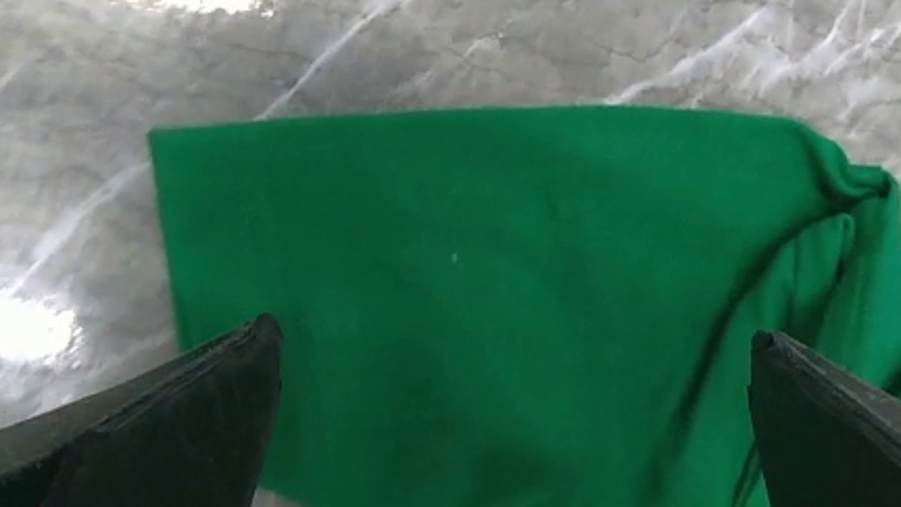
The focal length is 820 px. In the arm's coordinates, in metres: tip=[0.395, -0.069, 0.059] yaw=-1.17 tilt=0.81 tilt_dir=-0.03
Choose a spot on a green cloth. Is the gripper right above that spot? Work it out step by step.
Green cloth: at (518, 301)
Going straight down, the gripper lands at: (459, 308)
Error right in the picture ≈ 0.014 m
Error up in the picture ≈ 0.000 m
Picture right, in the arm's axes = (cos(yaw), sin(yaw)) = (cos(-1.17), sin(-1.17)) = (0.390, -0.921)
Picture up, in the arm's axes = (-sin(yaw), cos(yaw)) = (0.921, 0.390)
Move = error right · picture right + error up · picture up = 0.014 · (0.390, -0.921) + 0.000 · (0.921, 0.390) = (0.005, -0.013) m
Goal = tip + move = (0.395, -0.069) + (0.005, -0.013) = (0.400, -0.082) m
Distance to move = √(0.005² + (-0.013)²) = 0.014 m
Lined up (within 0.02 m)? 0.014 < 0.02, so yes
